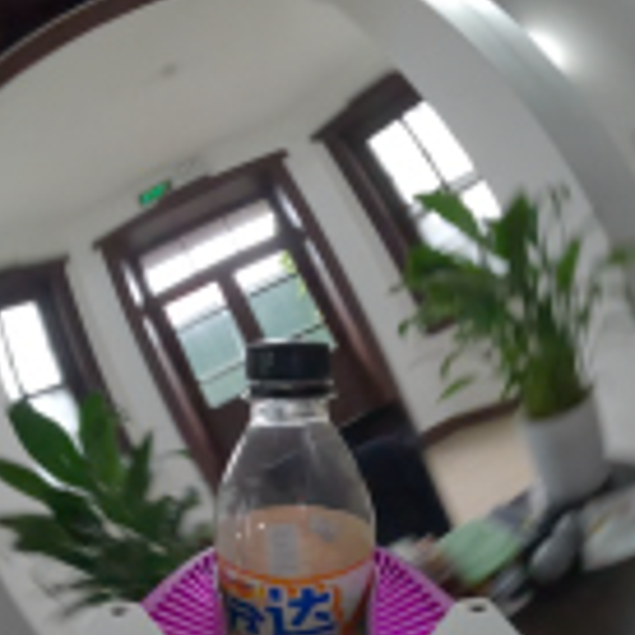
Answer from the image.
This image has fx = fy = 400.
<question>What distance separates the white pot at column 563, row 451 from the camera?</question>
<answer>approximately 0.53 m</answer>
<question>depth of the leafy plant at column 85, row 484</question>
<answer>approximately 0.48 m</answer>
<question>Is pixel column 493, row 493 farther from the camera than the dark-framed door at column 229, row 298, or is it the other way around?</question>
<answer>the dark-framed door at column 229, row 298</answer>
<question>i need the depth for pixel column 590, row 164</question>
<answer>approximately 1.03 m</answer>
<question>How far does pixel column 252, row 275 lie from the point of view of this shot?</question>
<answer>approximately 3.98 m</answer>
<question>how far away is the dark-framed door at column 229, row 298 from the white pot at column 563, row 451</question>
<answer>approximately 3.64 m</answer>
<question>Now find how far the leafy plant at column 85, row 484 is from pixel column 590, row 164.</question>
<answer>approximately 1.58 m</answer>
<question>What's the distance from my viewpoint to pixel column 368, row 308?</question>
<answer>approximately 3.61 m</answer>
